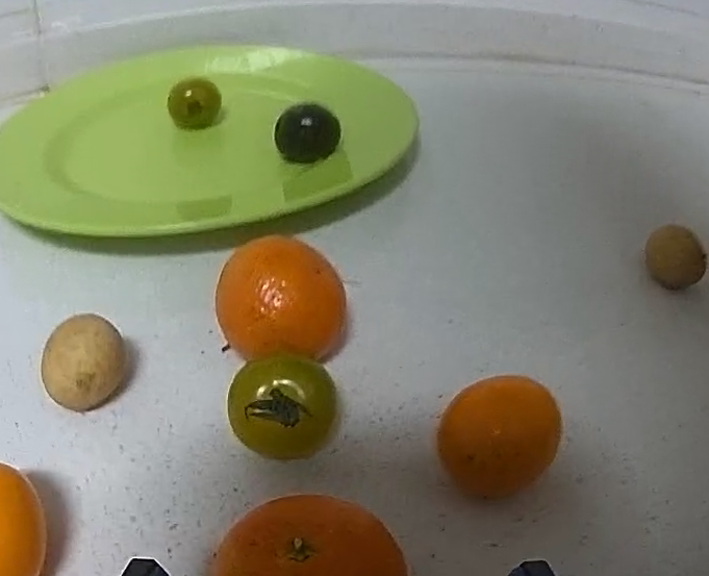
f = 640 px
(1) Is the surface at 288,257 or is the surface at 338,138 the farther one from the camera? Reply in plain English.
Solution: The surface at 338,138 sits farther back.
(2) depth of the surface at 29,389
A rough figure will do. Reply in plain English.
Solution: Its depth is about 186 millimetres.
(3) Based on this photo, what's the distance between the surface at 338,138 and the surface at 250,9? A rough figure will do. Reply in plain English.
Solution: It comes to 174 millimetres.
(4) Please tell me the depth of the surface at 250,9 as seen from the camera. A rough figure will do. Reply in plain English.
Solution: Roughly 399 millimetres.
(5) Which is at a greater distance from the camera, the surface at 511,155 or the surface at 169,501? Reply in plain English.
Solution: The surface at 511,155 is the farther one.
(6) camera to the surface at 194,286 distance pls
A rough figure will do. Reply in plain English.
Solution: Roughly 228 millimetres from the viewpoint.
